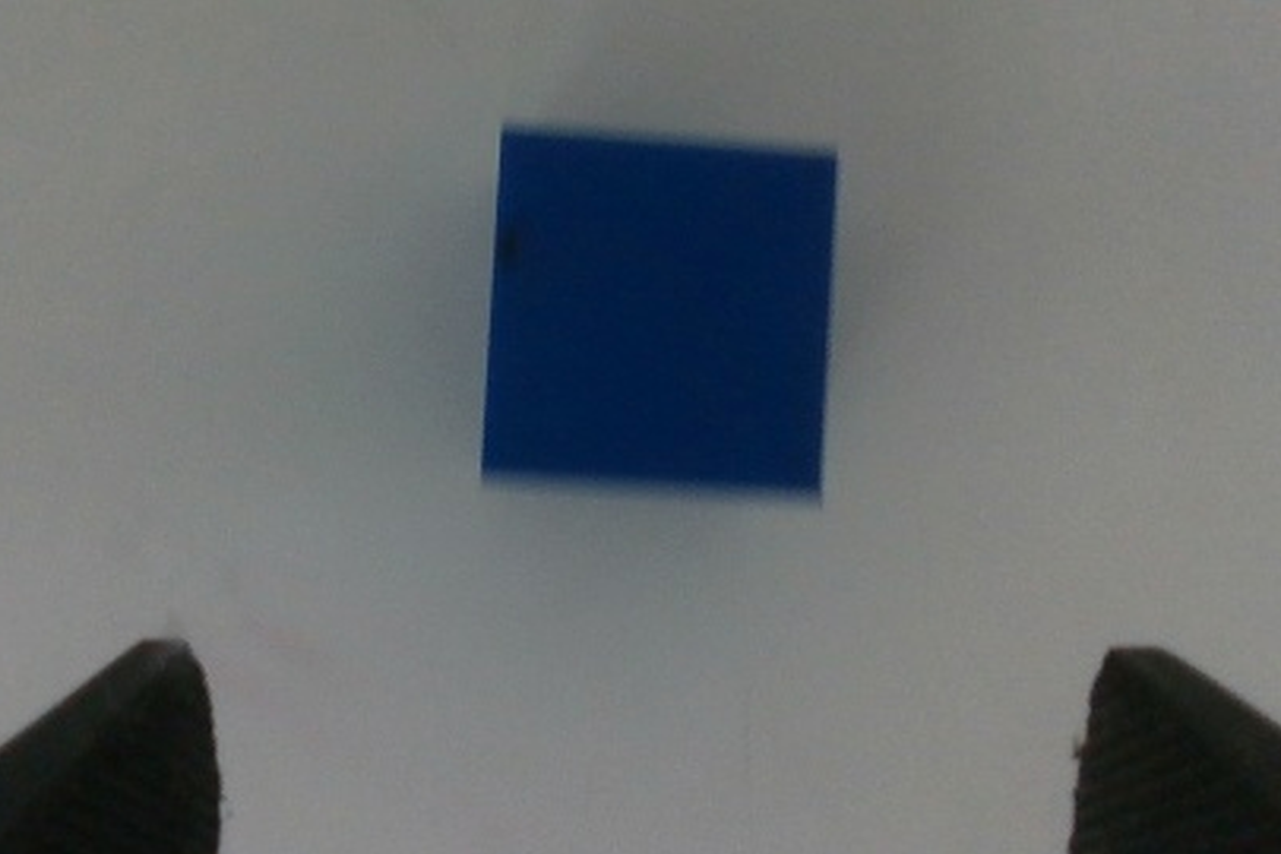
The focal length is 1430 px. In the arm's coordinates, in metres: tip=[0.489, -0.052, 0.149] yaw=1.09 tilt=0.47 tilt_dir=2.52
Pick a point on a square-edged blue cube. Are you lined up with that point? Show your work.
Square-edged blue cube: pixel (659, 305)
Spot straight below the gripper: (552, 642)
Offset right in the image ≈ 0.013 m
Offset up in the image ≈ 0.052 m
Image right, in the arm's axes = (cos(yaw), sin(yaw)) = (cos(1.09), sin(1.09)) = (0.462, 0.887)
Image up, in the arm's axes = (-sin(yaw), cos(yaw)) = (-0.887, 0.462)
Move = offset right × image right + offset up × image up = 0.013 × (0.462, 0.887) + 0.052 × (-0.887, 0.462) = (-0.040, 0.036) m
Target = tip + move = (0.489, -0.052) + (-0.040, 0.036) = (0.449, -0.016) m
Distance to move = √((-0.040)² + 0.036²) = 0.054 m
Lined up (within 0.02 m)? 0.054 ≥ 0.02, so no
